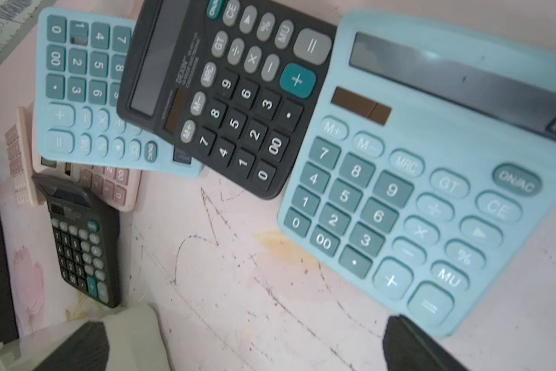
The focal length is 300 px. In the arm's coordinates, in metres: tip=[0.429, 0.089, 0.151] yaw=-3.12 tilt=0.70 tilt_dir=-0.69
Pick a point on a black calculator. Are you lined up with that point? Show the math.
Black calculator: at (229, 58)
Spot straight below the gripper: (344, 243)
Error right in the picture ~ -0.076 m
Error up in the picture ~ 0.117 m
Picture right, in the arm's axes = (cos(yaw), sin(yaw)) = (cos(-3.12), sin(-3.12)) = (-1.000, -0.022)
Picture up, in the arm's axes = (-sin(yaw), cos(yaw)) = (0.022, -1.000)
Move = error right * picture right + error up * picture up = -0.076 * (-1.000, -0.022) + 0.117 * (0.022, -1.000) = (0.079, -0.115) m
Target = tip + move = (0.429, 0.089) + (0.079, -0.115) = (0.508, -0.026) m
Distance to move = sqrt(0.079**2 + (-0.115)**2) = 0.140 m
Lined up (within 0.02 m)? 0.140 >= 0.02, so no
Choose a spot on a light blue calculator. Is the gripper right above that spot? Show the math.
Light blue calculator: at (459, 124)
Spot straight below the gripper: (344, 243)
Error right in the picture ~ 0.057 m
Error up in the picture ~ 0.068 m
Picture right, in the arm's axes = (cos(yaw), sin(yaw)) = (cos(-3.12), sin(-3.12)) = (-1.000, -0.022)
Picture up, in the arm's axes = (-sin(yaw), cos(yaw)) = (0.022, -1.000)
Move = error right * picture right + error up * picture up = 0.057 * (-1.000, -0.022) + 0.068 * (0.022, -1.000) = (-0.056, -0.069) m
Target = tip + move = (0.429, 0.089) + (-0.056, -0.069) = (0.373, 0.020) m
Distance to move = sqrt((-0.056)**2 + (-0.069)**2) = 0.089 m
Lined up (within 0.02 m)? 0.089 >= 0.02, so no
